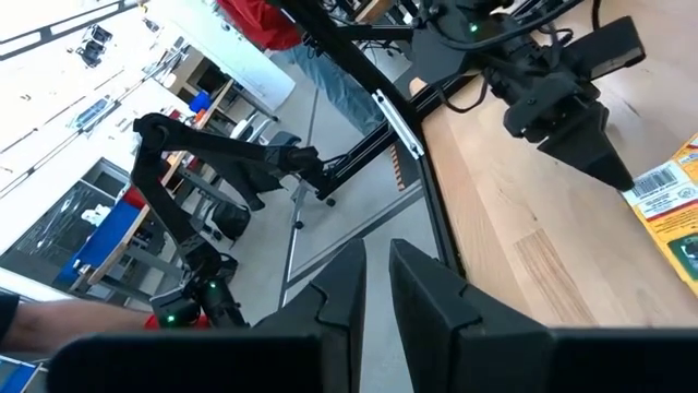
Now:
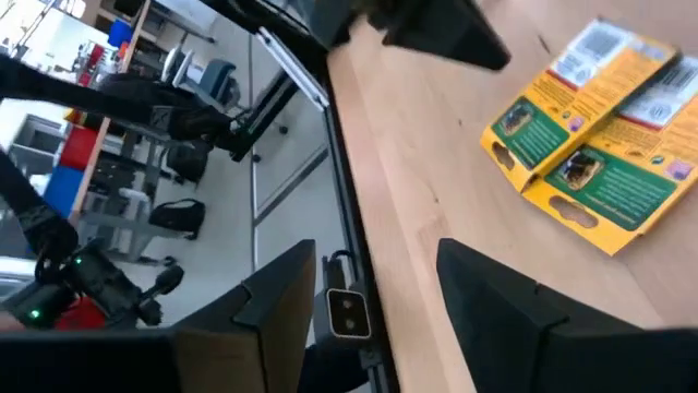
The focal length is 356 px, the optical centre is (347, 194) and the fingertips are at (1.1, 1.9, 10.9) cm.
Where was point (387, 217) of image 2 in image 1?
[481, 228]
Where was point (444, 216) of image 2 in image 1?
[542, 230]
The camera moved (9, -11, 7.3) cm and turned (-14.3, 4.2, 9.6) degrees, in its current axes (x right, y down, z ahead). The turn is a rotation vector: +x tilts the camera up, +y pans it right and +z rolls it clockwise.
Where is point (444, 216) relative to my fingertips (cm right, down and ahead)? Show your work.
Same point in image 1: (542, 230)
Lens distortion: small
Without the rotation = (542, 230) rotated by (14.3, -4.2, -9.6) degrees = (508, 111)
Parallax in y = 111 - 216 = -105 px
Pixels from centre = 111 - 194 = -83 px
Depth = (focal length * move down - pixels from centre * move ahead) / parallax = (356 * (-11) - (-83) * 7.3) / (-105) = (-3916 - (-605.9)) / (-105) = -3310.1 / (-105) = 31.5 cm
Right of the camera = (x - centre x) * depth / focal length = (444 - 347) * 31.5 / 356 = 8.6 cm
Down from the camera = (y - centre y) * depth / focal length = (216 - 194) * 31.5 / 356 = 1.9 cm
Offset = (right, down, depth) - fingertips = (8.6, 1.9, 31.5) - (1.1, 1.9, 10.9) = (7.5, 0.0, 20.6) cm
Between the fingers? no
